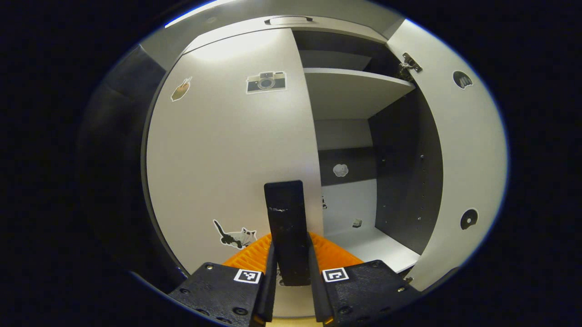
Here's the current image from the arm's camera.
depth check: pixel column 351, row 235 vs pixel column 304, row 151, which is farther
pixel column 351, row 235
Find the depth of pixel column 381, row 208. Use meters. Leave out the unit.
0.396
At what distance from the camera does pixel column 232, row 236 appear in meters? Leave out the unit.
0.143
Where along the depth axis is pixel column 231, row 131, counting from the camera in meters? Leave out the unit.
0.146
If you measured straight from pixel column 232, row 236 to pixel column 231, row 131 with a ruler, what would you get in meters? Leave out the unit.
0.138
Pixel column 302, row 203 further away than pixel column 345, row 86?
no
